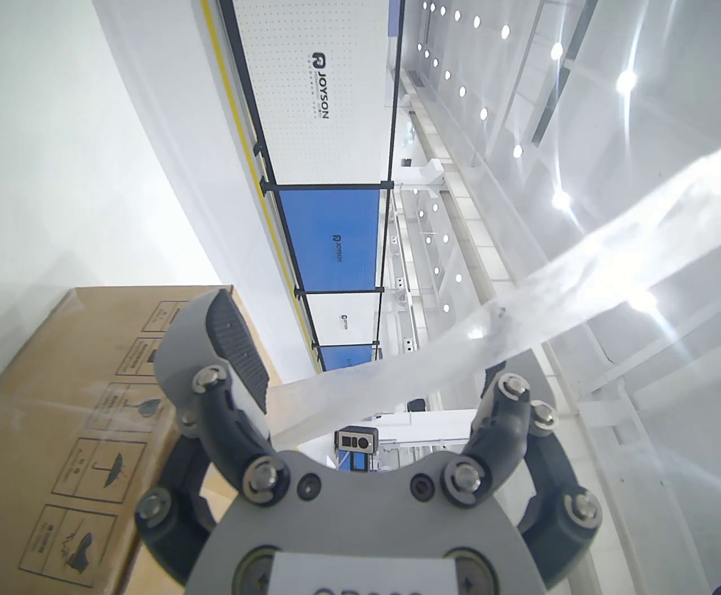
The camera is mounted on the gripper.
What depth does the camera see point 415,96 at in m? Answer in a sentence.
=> In this image, the depth of point 415,96 is roughly 8.76 metres.
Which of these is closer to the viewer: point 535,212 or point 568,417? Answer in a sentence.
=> Of the two, point 535,212 and point 568,417, the one nearest the camera is point 568,417.
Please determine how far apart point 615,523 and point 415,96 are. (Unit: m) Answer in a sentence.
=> Point 615,523 and point 415,96 are 11.67 metres apart.
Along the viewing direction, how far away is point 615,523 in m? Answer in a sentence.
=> Point 615,523 sits 3.71 metres from the camera.
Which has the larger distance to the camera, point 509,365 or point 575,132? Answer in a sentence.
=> Of point 509,365 and point 575,132, the one sitting further away is point 575,132.
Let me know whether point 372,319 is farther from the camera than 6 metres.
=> No.
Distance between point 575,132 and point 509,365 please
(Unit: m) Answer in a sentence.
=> The 3D distance between point 575,132 and point 509,365 comes to 6.30 metres.
